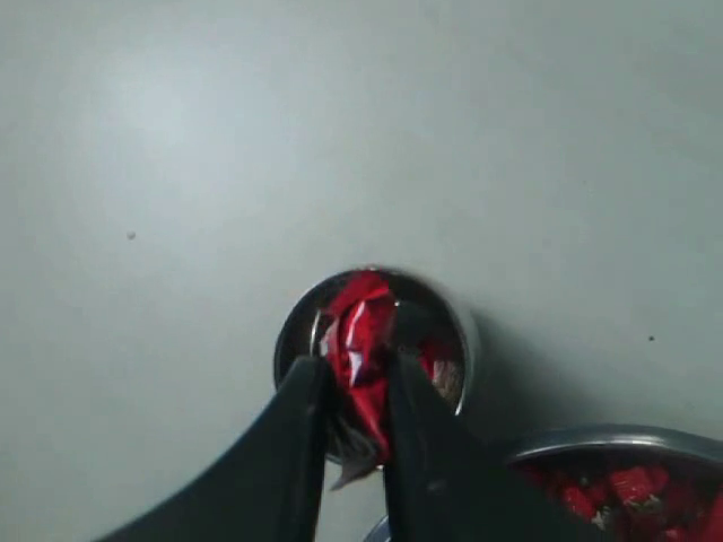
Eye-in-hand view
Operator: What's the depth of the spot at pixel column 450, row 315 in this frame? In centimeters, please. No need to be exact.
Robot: ~18 centimeters
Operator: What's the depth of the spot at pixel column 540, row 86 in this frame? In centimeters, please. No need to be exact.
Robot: ~26 centimeters
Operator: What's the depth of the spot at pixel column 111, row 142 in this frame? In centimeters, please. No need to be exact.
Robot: ~31 centimeters
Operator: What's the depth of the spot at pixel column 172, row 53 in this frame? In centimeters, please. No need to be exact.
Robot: ~31 centimeters
